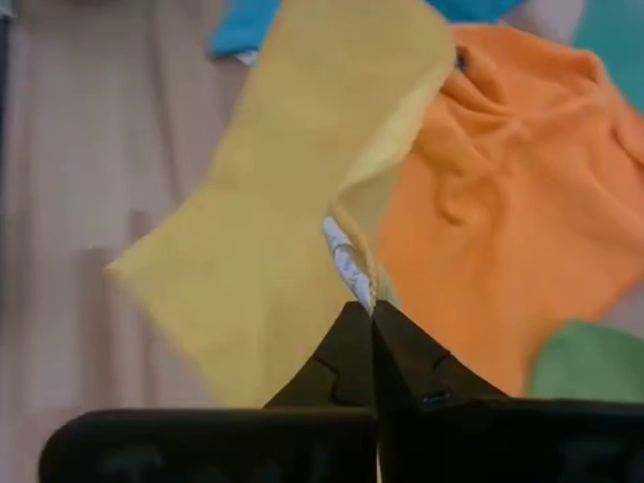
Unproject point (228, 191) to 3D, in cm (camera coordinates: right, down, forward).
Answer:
(-7.5, -4.1, 35.1)

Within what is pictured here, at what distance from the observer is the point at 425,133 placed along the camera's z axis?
378 millimetres

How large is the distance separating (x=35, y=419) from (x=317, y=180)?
0.250m

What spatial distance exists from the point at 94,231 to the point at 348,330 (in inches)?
12.37

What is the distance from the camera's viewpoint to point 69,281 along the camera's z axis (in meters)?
0.320

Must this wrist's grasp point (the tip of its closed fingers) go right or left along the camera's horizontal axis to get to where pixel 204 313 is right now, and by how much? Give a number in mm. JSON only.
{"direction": "left", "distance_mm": 92}

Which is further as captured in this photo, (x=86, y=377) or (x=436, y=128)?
(x=436, y=128)

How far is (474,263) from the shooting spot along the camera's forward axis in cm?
33.3

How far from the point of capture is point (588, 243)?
1.105 ft

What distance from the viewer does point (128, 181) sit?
0.364 m

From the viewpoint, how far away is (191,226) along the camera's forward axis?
0.341 meters

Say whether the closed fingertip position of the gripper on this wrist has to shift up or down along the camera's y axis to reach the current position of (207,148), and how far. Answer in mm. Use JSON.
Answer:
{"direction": "up", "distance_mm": 101}

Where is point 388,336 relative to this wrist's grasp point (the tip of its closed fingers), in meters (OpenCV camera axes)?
(0.004, -0.001, -0.025)

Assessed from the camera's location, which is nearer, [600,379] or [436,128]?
[600,379]

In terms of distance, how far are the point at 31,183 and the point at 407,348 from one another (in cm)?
39.1

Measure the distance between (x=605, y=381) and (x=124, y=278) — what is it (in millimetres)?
341

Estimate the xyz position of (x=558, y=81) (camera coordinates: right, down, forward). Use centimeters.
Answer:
(22.4, -15.2, 41.5)

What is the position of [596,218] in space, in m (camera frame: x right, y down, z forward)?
(0.211, -0.018, 0.336)

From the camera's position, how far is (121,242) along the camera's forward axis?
0.334 metres

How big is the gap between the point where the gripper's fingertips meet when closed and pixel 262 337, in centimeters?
20.5

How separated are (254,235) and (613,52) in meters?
0.412

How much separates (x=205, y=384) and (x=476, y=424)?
0.270 meters

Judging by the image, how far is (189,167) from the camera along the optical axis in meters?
0.374

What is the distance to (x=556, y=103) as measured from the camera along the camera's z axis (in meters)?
0.385
